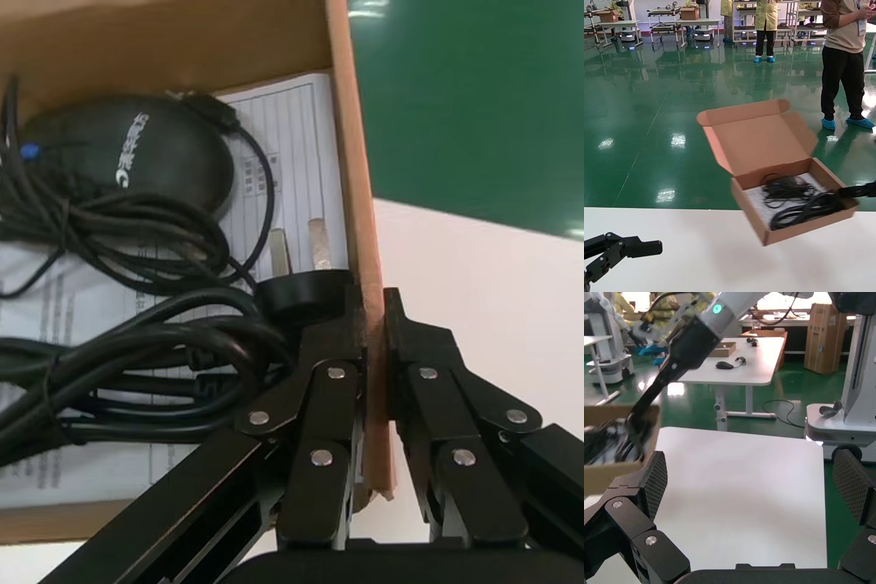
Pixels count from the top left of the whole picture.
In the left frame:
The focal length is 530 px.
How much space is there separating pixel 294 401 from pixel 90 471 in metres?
0.13

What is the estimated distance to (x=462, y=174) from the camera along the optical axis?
1.831 feet

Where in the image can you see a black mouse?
(129, 159)

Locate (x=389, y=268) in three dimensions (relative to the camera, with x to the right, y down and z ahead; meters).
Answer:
(0.072, -0.017, 0.382)

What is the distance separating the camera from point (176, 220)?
0.20 metres

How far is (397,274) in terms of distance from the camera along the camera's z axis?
0.38 m

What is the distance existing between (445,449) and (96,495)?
0.16 metres

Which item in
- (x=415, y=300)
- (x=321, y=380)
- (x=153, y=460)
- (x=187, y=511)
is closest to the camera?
(x=187, y=511)

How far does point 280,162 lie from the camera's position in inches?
8.94

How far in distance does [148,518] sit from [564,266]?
34.0 cm

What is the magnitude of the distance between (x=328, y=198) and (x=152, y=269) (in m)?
0.07

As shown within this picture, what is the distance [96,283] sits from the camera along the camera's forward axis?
23.0 centimetres

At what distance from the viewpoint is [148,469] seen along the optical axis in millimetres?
198

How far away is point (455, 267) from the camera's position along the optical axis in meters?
0.37

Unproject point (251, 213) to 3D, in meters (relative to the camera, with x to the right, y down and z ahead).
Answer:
(-0.016, -0.032, 0.222)

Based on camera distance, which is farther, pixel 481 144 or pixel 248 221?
pixel 481 144

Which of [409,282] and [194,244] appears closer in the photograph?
[194,244]

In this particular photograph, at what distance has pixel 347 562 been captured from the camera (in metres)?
0.07
